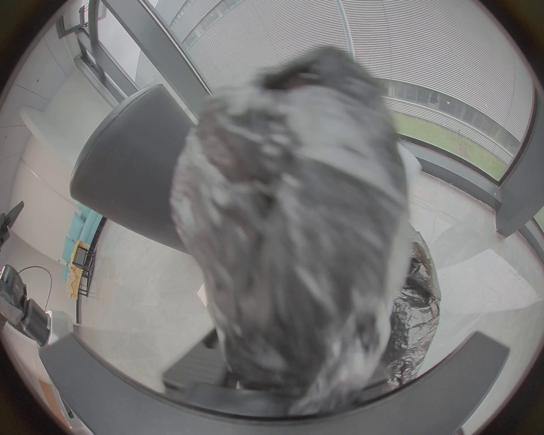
Query: Between the spot at 153,287 and the spot at 147,267, which is at greater depth?
A) the spot at 153,287
B) the spot at 147,267
Result: B
Query: When you look at this photo, can you tell me which of the two, the spot at 196,110 or the spot at 165,157, is positioned farther away from the camera that took it?
A) the spot at 165,157
B) the spot at 196,110
Result: B
Query: If you measured straight from the spot at 196,110 to the spot at 154,159 with a ruler, what would you get?
A) 76.9 centimeters
B) 282.2 centimeters
C) 540.5 centimeters
D) 147.3 centimeters
Result: A
Query: Could you estimate how far the spot at 154,159 is from the camera?
A) 12.6 centimeters
B) 7.6 centimeters
C) 20.8 centimeters
Result: C
Query: What's the camera depth reading for the spot at 183,97?
A) 31.6 centimeters
B) 8.4 centimeters
C) 16.3 centimeters
D) 61.3 centimeters
Result: D
Query: distance from camera to the spot at 140,241?
A) 50.3 centimeters
B) 79.9 centimeters
Result: B
Query: Estimate the true distance between the spot at 165,157 and the spot at 140,241.
A) 150.7 centimeters
B) 382.1 centimeters
C) 94.6 centimeters
D) 239.9 centimeters
Result: C
